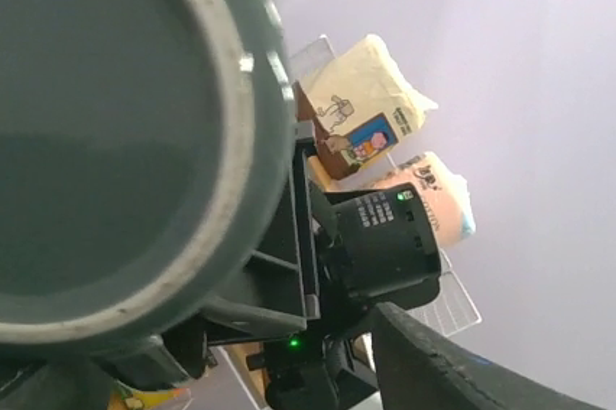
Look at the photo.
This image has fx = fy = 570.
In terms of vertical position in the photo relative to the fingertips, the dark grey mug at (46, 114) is further up.
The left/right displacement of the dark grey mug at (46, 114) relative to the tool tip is 3 cm to the left.
